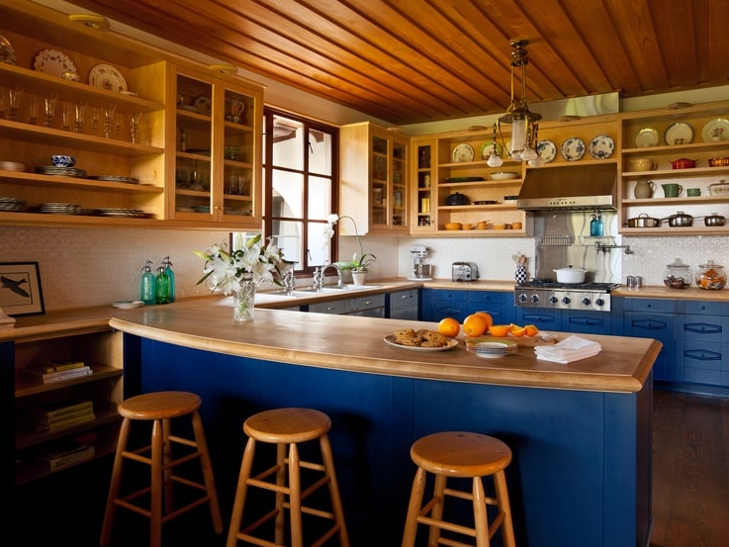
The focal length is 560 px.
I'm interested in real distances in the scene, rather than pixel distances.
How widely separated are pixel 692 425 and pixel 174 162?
4143mm

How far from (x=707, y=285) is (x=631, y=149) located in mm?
1459

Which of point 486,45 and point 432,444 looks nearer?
point 432,444

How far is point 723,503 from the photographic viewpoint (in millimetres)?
2901

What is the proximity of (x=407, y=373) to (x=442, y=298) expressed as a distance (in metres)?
4.24

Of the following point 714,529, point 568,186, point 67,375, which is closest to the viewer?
point 714,529

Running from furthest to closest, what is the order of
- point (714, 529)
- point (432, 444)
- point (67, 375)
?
point (67, 375)
point (714, 529)
point (432, 444)

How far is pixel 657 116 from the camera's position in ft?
17.8

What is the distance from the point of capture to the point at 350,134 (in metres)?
5.96

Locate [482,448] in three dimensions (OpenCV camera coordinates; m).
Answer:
(0.40, 0.59, 1.89)

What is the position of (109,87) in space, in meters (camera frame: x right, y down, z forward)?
(-1.67, -1.22, 3.62)

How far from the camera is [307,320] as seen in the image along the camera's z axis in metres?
3.05

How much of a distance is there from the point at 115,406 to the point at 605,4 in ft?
12.9

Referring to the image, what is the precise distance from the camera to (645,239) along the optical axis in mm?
5721

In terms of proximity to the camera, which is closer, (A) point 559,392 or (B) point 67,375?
(A) point 559,392

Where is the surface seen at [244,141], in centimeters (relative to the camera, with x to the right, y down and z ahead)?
(-93, -102, 430)

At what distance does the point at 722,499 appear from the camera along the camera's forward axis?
296 centimetres

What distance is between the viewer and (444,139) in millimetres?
6599

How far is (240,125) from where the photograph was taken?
13.9ft

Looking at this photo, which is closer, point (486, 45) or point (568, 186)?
point (486, 45)

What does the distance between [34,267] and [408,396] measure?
248cm

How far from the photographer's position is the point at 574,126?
5.79 meters

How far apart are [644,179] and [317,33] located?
3.66 metres
